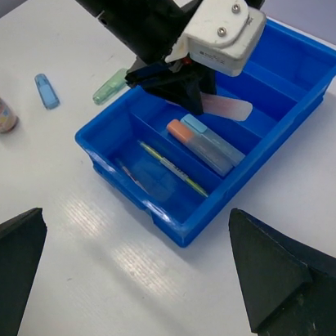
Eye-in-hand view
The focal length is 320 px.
[request] Do you think the green marker near (110, 85) or the orange-capped marker near (180, 132) is closer to the camera?
1: the green marker
2: the orange-capped marker
[reply] 2: the orange-capped marker
[request] How long would the pink marker near (226, 108) be if I held it up to a ruler?
1: 2 in
2: 4 in
[reply] 1: 2 in
[request] Which sits further from the lens, the pink marker near (226, 108) or the blue marker near (47, 90)?
1: the pink marker
2: the blue marker
[reply] 2: the blue marker
[request] Tell me how wide the pink marker near (226, 108) is. Report lengths in inches.
[reply] 1 in
